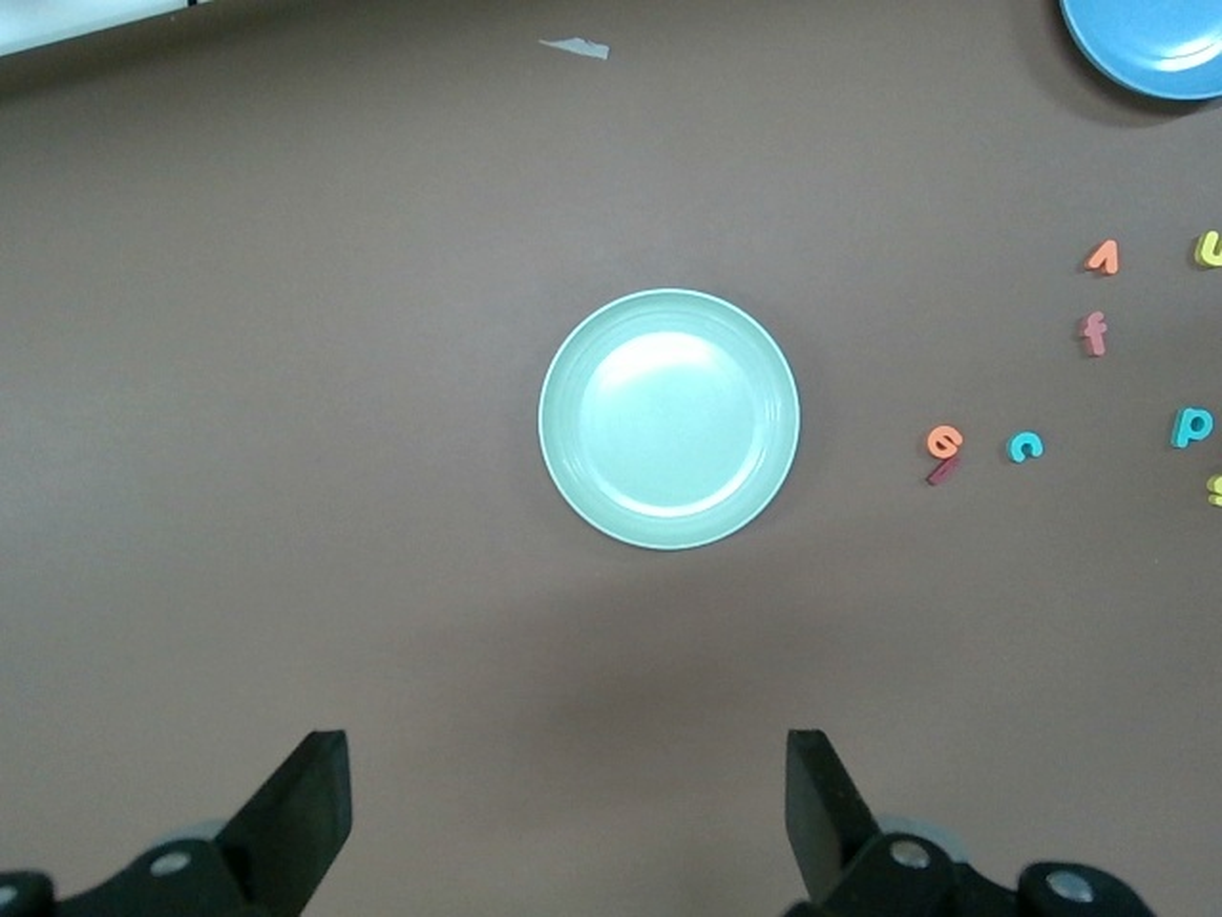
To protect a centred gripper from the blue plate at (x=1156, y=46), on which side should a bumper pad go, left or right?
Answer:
right
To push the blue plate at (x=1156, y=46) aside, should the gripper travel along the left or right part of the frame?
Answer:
right
